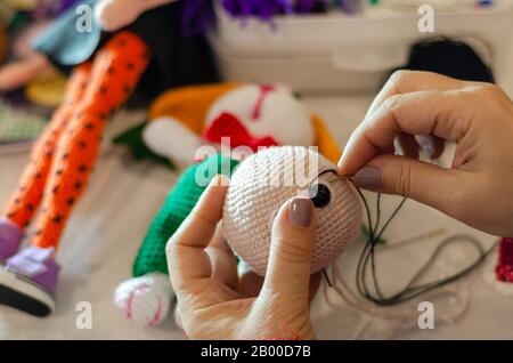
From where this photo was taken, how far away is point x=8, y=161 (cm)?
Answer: 77.0 cm
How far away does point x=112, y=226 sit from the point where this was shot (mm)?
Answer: 712 mm
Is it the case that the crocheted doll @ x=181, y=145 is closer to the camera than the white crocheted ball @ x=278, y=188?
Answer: no
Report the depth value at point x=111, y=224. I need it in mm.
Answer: 714 mm
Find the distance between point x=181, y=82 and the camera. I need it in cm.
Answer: 79.5 cm
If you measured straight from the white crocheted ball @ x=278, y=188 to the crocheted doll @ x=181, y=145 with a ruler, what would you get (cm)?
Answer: 18.7 cm
